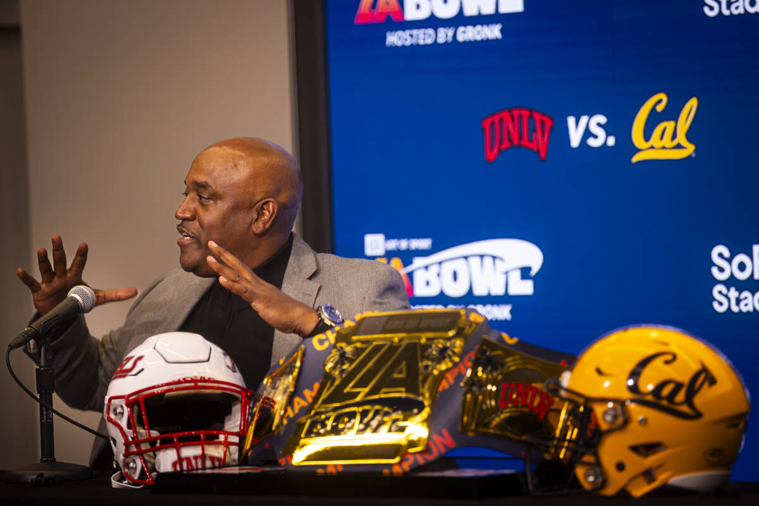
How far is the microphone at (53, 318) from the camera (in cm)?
424.9
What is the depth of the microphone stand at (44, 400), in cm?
417.3
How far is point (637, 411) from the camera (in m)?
3.802
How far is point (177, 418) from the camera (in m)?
4.089
